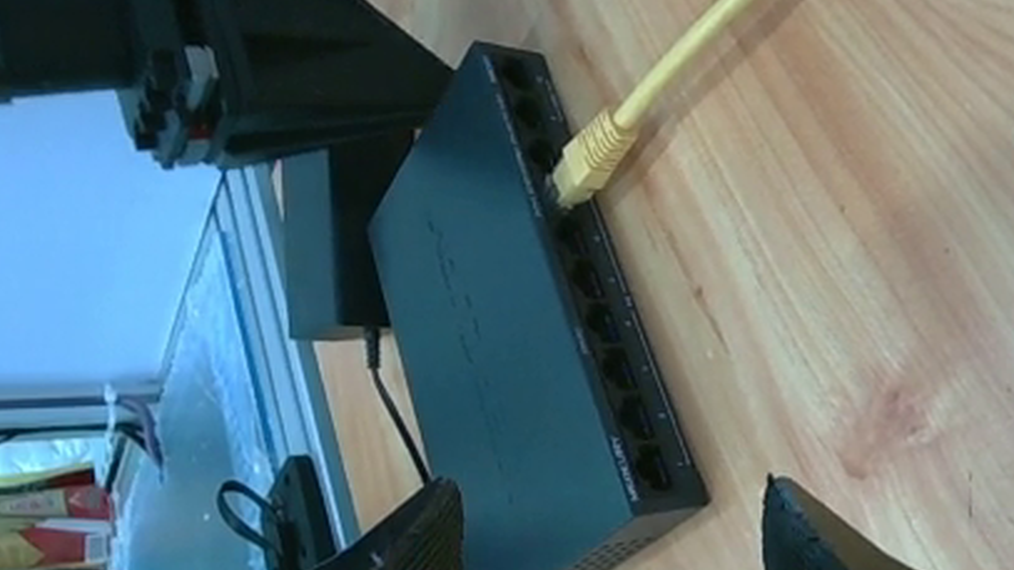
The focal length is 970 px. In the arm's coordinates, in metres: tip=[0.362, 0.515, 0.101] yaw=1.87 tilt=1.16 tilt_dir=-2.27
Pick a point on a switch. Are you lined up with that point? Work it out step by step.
Switch: pixel (504, 332)
Where the gripper would land if lowered vertically: (929, 464)
Offset right in the picture ≈ -0.127 m
Offset up in the picture ≈ 0.032 m
Picture right, in the arm's axes = (cos(yaw), sin(yaw)) = (cos(1.87), sin(1.87)) = (-0.295, 0.956)
Picture up, in the arm's axes = (-sin(yaw), cos(yaw)) = (-0.956, -0.295)
Move = offset right × picture right + offset up × picture up = -0.127 × (-0.295, 0.956) + 0.032 × (-0.956, -0.295) = (0.007, -0.131) m
Target = tip + move = (0.362, 0.515) + (0.007, -0.131) = (0.369, 0.384) m
Length of the move = √(0.007² + (-0.131)²) = 0.131 m
Lined up (within 0.02 m)? 0.131 ≥ 0.02, so no
